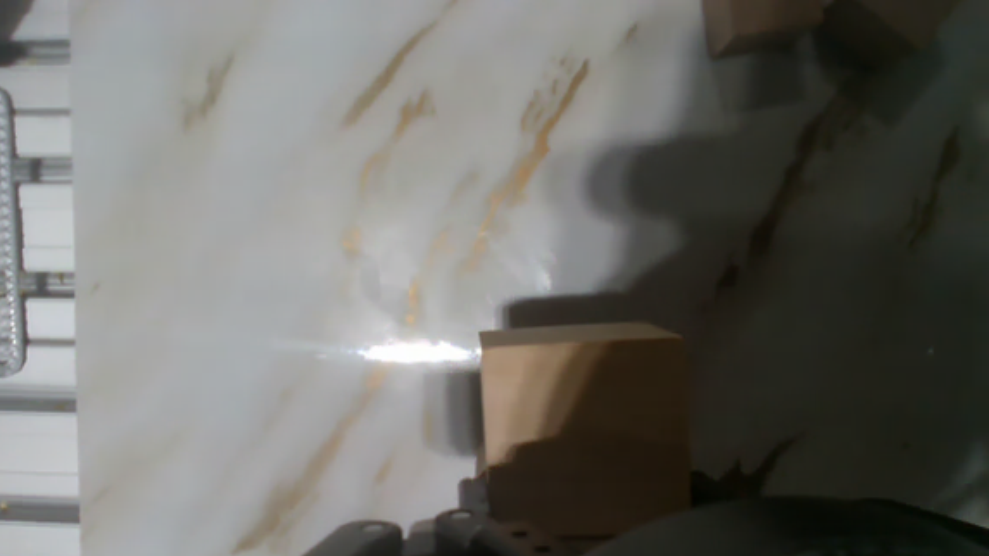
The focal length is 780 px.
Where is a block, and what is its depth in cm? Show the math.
Pixel: (753, 31)
Endpoints: (706, 28), (812, 28)
Span in pixels = 812 - 706 = 106 px
Real span ≈ 3.4 cm
Depth = focal length * real span / span in pixels = 780 * 3.4 / 106 = 25.0 cm
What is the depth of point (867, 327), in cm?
28.7
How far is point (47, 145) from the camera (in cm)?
30.4
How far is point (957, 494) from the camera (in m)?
0.29
